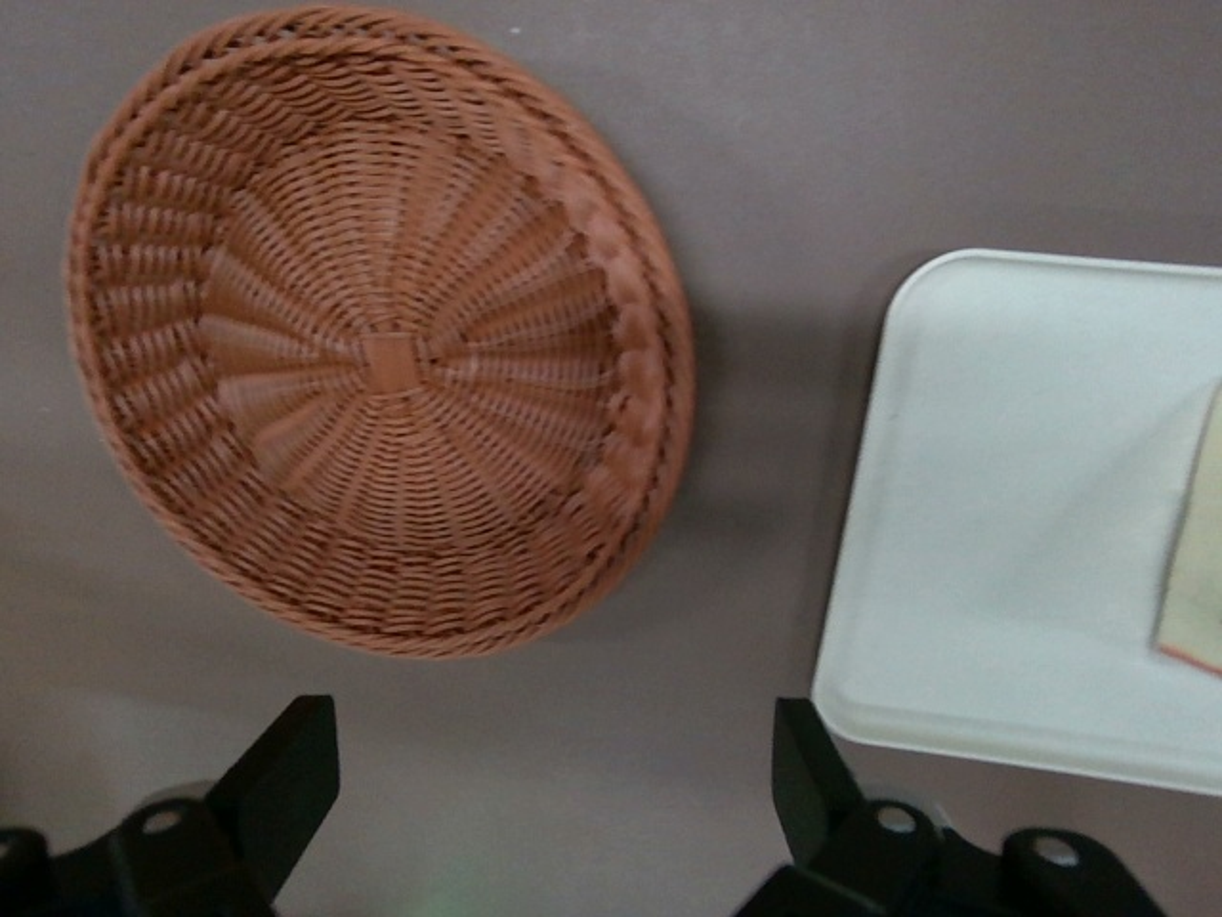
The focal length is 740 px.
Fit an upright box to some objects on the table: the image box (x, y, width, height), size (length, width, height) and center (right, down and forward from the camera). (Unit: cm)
brown wicker basket: [67, 8, 626, 649]; [27.8, 27.6, 6.0]; [-10.3, -4.4, 35.3] cm

